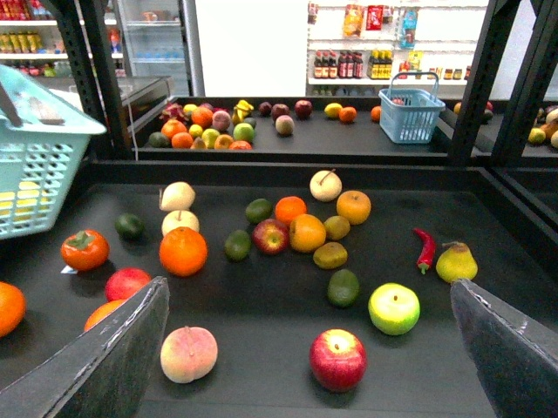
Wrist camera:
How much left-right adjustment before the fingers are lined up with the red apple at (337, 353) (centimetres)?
Right by 7.4 cm

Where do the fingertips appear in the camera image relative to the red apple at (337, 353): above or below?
Above

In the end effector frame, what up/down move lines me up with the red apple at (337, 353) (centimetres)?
Down by 34.7 cm

